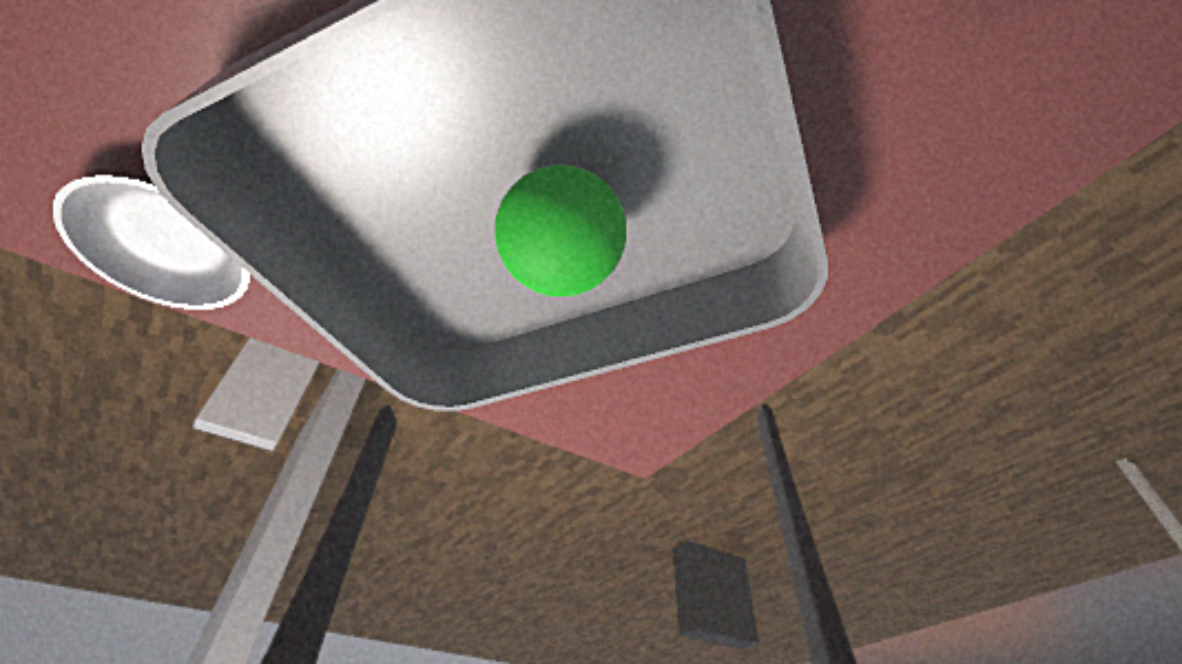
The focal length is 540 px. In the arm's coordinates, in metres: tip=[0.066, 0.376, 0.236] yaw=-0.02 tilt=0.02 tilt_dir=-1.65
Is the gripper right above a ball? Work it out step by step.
Ball: at (561, 231)
Spot straight below the gripper: (593, 146)
Offset right in the image ≈ -0.012 m
Offset up in the image ≈ -0.008 m
Image right, in the arm's axes = (cos(yaw), sin(yaw)) = (cos(-0.02), sin(-0.02)) = (1.000, -0.020)
Image up, in the arm's axes = (-sin(yaw), cos(yaw)) = (0.020, 1.000)
Move = offset right × image right + offset up × image up = -0.012 × (1.000, -0.020) + (-0.008) × (0.020, 1.000) = (-0.012, -0.008) m
Goal = tip + move = (0.066, 0.376) + (-0.012, -0.008) = (0.054, 0.368) m
Length of the move = √((-0.012)² + (-0.008)²) = 0.014 m
Lined up (within 0.02 m)? 0.014 < 0.02, so yes
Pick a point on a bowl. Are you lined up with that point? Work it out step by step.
Bowl: at (144, 244)
Spot straight below the gripper: (593, 146)
Offset right in the image ≈ -0.229 m
Offset up in the image ≈ -0.055 m
Image right, in the arm's axes = (cos(yaw), sin(yaw)) = (cos(-0.02), sin(-0.02)) = (1.000, -0.020)
Image up, in the arm's axes = (-sin(yaw), cos(yaw)) = (0.020, 1.000)
Move = offset right × image right + offset up × image up = -0.229 × (1.000, -0.020) + (-0.055) × (0.020, 1.000) = (-0.230, -0.050) m
Goal = tip + move = (0.066, 0.376) + (-0.230, -0.050) = (-0.164, 0.326) m
Length of the move = √((-0.230)² + (-0.050)²) = 0.235 m
Lined up (within 0.02 m)? 0.235 ≥ 0.02, so no
